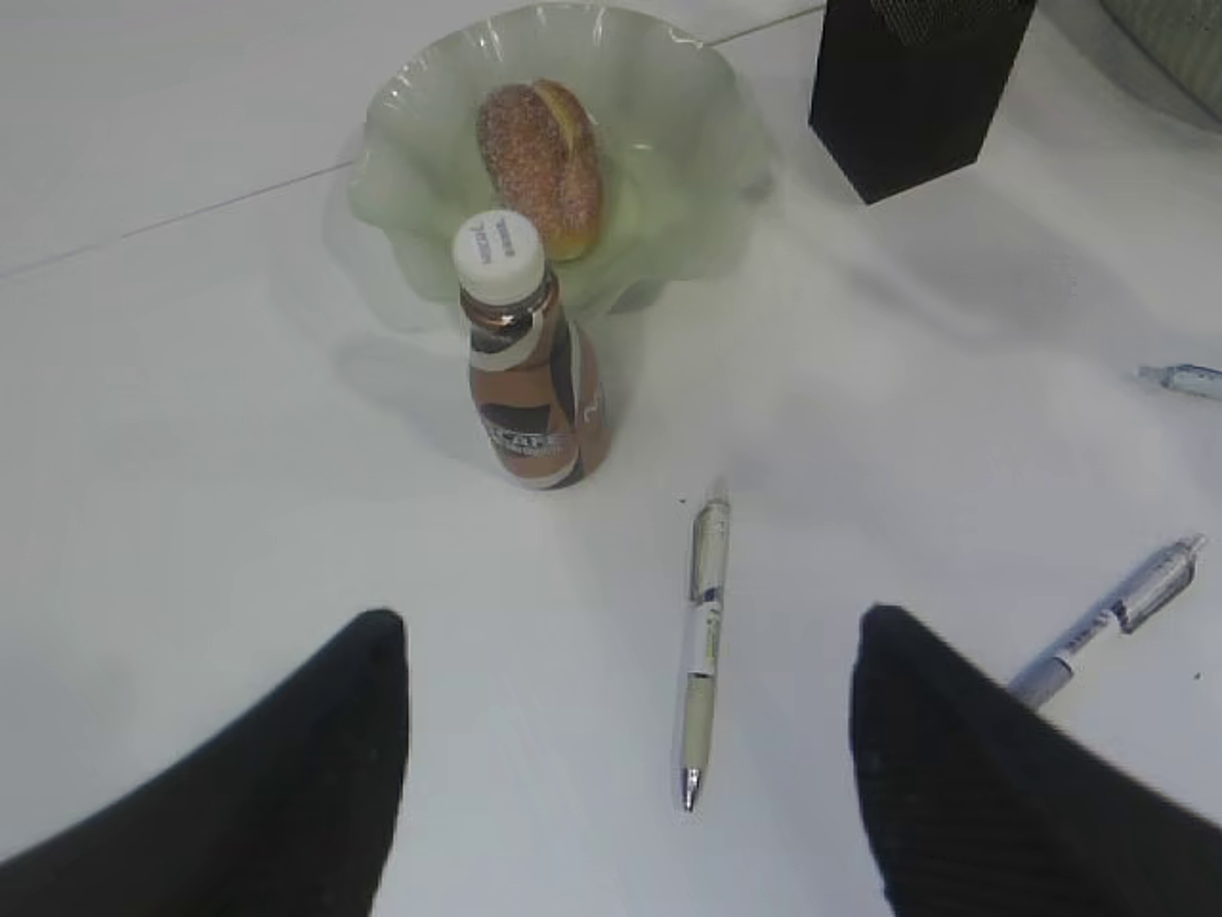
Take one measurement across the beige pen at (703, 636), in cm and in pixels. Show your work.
Real size ≈ 14.7 cm
Edges: (690, 813), (714, 487)
Apparent size = √((714 − 690)² + (813 − 487)²) = 327 px
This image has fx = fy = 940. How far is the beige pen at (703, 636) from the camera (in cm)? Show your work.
Distance = focal length × real size ÷ apparent size = 940 × 14.7 ÷ 327 = 42.3 cm
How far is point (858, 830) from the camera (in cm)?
38.7
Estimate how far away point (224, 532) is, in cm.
46.7
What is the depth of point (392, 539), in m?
0.459
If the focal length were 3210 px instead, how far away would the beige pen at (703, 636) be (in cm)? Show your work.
Distance = focal length × real size ÷ apparent size = 3210 × 14.7 ÷ 327 = 144.3 cm
